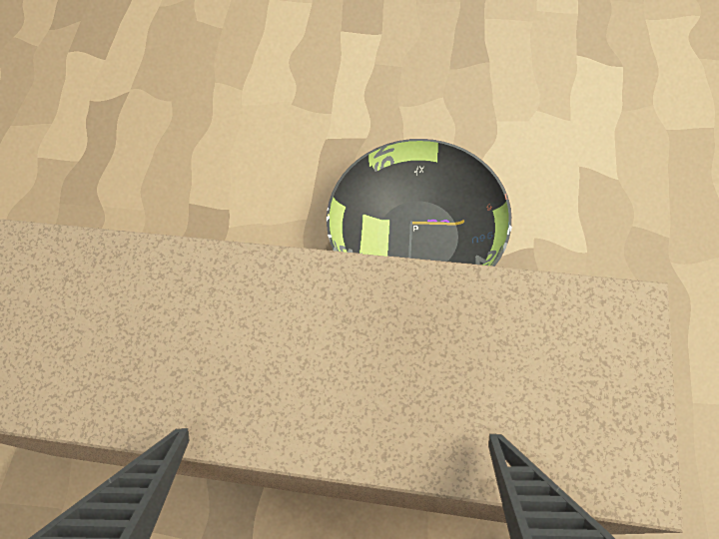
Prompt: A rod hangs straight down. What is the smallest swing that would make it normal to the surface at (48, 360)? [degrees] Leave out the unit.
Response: 0

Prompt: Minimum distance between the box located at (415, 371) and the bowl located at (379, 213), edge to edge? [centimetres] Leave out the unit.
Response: 1.4

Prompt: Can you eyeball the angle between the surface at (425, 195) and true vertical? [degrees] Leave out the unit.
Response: 58

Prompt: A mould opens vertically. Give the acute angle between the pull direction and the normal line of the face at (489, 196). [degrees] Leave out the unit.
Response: 51

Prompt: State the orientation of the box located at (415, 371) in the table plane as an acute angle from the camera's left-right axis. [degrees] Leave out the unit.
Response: 8

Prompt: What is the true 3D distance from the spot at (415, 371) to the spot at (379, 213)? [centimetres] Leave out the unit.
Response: 15.5

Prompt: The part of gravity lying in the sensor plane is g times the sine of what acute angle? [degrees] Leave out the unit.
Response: 24

